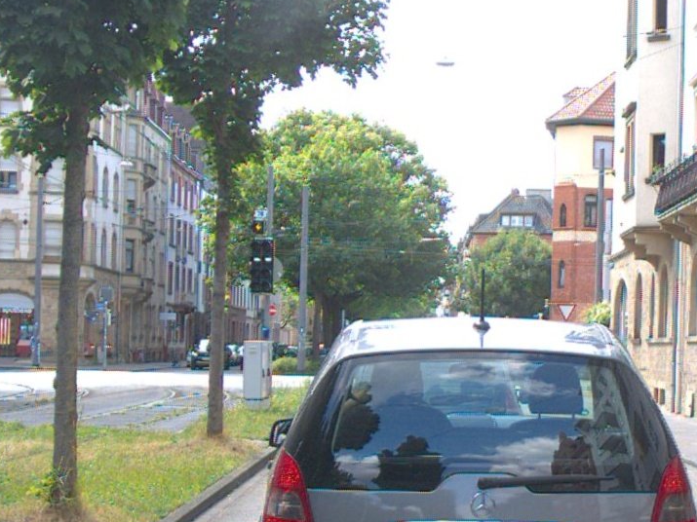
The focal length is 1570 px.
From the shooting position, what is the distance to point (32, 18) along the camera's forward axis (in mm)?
11387

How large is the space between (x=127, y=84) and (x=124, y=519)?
10.2 feet

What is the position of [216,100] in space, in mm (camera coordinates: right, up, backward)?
(-1705, 1980, -20879)

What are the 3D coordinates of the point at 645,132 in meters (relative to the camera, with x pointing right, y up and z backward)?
(7.75, 3.20, -40.77)

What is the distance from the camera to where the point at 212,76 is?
20352mm

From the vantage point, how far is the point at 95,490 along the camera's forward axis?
14.8m

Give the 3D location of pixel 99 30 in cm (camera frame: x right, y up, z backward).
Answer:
(-184, 164, -1210)

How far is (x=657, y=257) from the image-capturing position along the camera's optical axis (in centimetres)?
4304

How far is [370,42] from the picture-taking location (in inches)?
827

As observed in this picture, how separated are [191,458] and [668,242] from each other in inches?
949

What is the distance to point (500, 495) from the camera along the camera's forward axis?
5.41m

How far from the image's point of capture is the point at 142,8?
11.6 meters

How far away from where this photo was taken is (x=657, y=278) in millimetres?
43154

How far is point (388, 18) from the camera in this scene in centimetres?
2086

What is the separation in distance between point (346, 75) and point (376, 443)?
52.1ft
